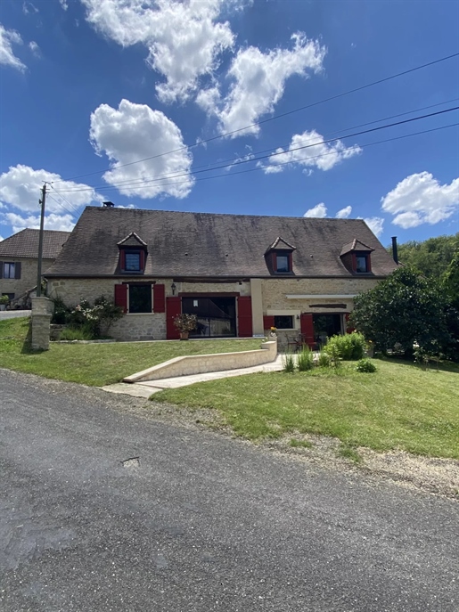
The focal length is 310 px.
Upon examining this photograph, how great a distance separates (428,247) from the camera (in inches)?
2109

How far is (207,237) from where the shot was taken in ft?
63.2

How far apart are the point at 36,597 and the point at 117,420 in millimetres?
3118

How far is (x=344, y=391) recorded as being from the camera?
671 cm

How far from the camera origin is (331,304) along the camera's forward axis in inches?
697

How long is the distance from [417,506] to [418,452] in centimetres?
142

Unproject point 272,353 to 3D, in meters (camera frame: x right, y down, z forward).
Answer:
(1.75, 1.93, 12.80)

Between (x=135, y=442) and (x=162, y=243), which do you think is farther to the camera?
(x=162, y=243)

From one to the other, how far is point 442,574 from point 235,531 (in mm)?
1466

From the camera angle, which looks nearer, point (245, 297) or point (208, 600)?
point (208, 600)

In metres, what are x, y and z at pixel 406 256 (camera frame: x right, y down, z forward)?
(29.93, -8.42, 52.94)

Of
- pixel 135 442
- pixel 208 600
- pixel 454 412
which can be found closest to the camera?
pixel 208 600

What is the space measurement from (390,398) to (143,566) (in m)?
5.78

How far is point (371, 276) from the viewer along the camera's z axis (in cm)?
1820

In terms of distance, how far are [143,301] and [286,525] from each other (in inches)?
576

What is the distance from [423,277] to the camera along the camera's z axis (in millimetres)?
14633

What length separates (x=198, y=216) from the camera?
810 inches

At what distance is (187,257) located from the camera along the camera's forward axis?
1772 centimetres

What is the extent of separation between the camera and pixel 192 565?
217cm

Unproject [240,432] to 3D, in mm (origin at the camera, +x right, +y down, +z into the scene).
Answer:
(156, 1845, 4574)

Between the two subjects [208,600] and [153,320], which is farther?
[153,320]

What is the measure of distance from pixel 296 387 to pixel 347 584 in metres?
4.99

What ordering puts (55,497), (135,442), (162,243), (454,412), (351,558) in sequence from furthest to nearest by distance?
1. (162,243)
2. (454,412)
3. (135,442)
4. (55,497)
5. (351,558)
